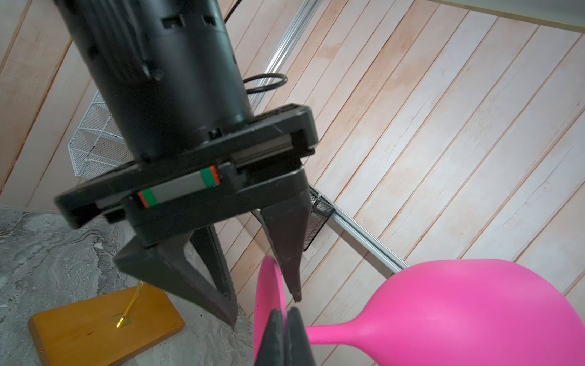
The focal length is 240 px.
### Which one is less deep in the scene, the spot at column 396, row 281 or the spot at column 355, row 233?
The spot at column 396, row 281.

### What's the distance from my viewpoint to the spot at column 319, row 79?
~0.752 metres.

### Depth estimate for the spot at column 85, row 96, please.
~0.520 metres.

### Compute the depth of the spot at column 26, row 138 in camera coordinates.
~0.485 metres.

